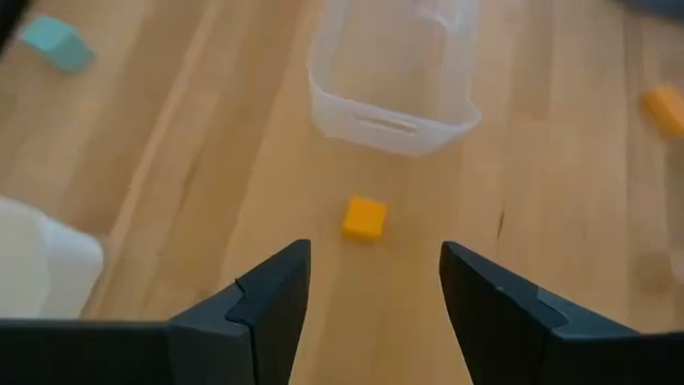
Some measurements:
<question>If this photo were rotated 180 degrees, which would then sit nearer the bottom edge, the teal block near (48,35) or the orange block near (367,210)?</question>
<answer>the teal block</answer>
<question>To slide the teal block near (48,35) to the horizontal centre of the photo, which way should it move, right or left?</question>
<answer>right</answer>
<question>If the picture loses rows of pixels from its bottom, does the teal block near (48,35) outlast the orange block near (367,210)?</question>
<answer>yes</answer>
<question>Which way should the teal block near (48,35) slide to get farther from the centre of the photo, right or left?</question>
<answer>left</answer>
